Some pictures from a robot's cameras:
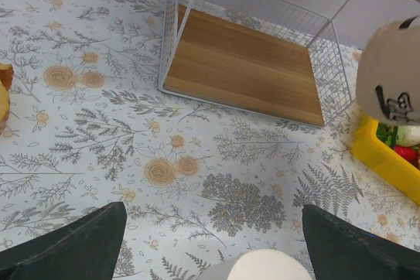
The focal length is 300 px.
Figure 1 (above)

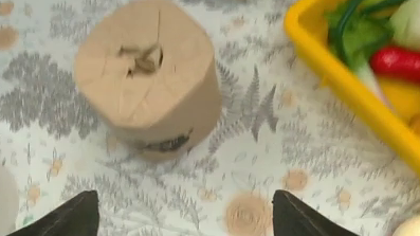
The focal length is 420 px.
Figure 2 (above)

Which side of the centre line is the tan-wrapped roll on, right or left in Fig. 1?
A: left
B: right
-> B
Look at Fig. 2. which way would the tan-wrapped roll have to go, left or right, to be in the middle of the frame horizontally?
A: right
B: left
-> A
